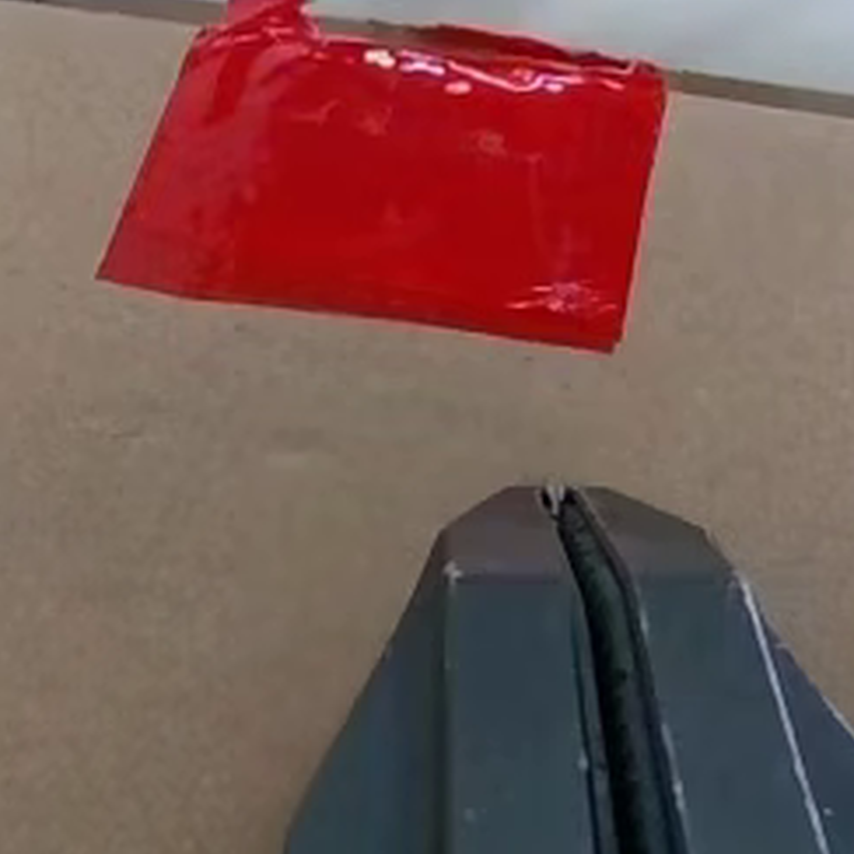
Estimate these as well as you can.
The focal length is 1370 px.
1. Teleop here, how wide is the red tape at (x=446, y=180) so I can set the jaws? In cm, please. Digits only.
4.7
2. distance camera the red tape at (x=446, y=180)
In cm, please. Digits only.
12.6
